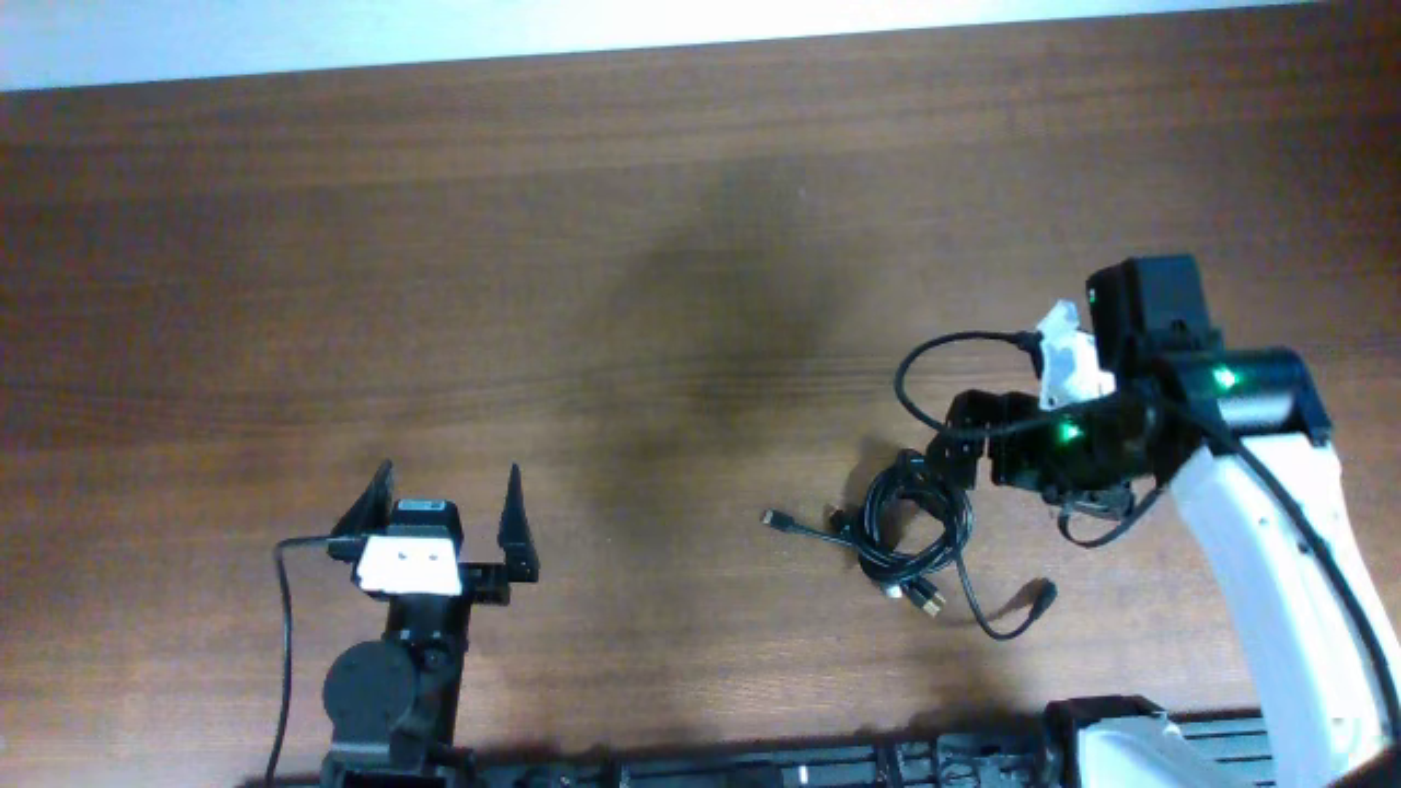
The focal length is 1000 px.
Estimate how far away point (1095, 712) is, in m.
0.697
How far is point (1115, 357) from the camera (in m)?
0.599
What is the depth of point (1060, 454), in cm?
64.5
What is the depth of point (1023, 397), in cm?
67.4
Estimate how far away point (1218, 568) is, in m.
0.498
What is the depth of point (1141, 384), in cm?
52.1
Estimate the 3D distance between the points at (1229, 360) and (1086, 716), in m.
0.298
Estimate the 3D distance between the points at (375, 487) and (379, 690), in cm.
18.6
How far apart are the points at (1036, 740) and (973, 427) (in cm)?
24.1
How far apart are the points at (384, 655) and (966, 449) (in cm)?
39.7
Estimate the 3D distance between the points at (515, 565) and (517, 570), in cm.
1.1
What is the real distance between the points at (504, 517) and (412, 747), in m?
0.167
